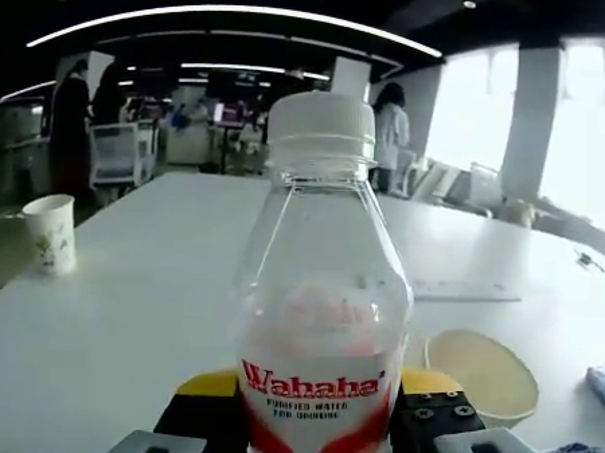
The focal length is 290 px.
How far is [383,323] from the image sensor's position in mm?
68

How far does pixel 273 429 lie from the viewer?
0.069 m

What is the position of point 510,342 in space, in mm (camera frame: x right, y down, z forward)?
(247, 132, 252)

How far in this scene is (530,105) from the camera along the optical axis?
206.7 cm

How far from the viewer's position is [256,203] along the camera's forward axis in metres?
0.609

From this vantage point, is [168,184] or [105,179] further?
[105,179]

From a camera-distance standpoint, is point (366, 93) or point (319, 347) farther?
point (366, 93)

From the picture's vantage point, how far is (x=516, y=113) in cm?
227.1

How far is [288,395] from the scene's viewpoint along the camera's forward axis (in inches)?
2.60

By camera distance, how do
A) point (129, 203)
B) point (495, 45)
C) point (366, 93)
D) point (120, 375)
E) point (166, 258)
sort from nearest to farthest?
point (120, 375) < point (166, 258) < point (129, 203) < point (495, 45) < point (366, 93)

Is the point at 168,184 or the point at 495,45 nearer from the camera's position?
the point at 168,184

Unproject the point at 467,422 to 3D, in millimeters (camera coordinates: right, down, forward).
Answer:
(45, 53, 55)

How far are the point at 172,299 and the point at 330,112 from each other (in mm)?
251

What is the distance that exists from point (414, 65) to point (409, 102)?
804mm

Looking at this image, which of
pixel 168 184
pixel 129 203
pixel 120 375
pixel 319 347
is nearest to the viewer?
pixel 319 347

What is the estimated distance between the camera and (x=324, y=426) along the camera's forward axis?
2.59 inches

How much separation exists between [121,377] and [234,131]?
3489mm

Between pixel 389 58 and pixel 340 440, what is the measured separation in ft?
18.833

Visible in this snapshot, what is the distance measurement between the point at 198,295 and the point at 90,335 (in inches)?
4.73

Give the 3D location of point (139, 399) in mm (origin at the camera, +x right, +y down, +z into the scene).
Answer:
(-112, 113, 142)

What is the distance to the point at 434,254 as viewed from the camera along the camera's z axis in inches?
19.13

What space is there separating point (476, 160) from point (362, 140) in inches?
145.89

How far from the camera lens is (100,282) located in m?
0.251
